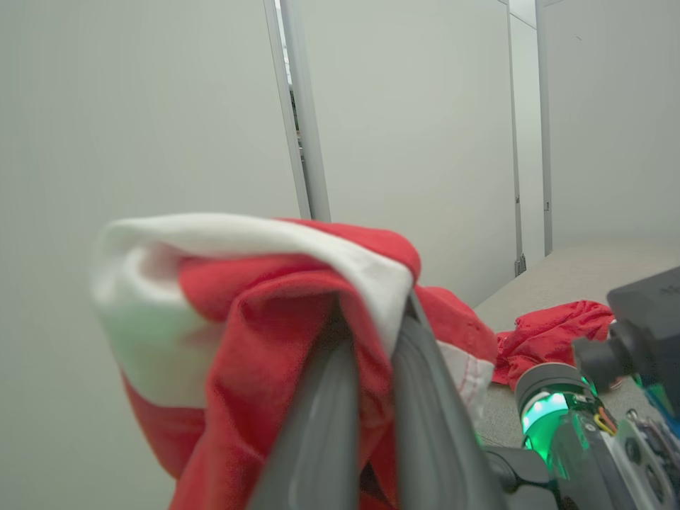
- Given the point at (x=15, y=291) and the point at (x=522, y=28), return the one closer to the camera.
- That's the point at (x=15, y=291).
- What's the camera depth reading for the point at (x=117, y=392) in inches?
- Close to 21.7 inches.
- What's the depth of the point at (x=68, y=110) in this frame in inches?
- Roughly 18.8 inches.
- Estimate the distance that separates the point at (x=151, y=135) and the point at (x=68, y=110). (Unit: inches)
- Just about 3.9 inches.
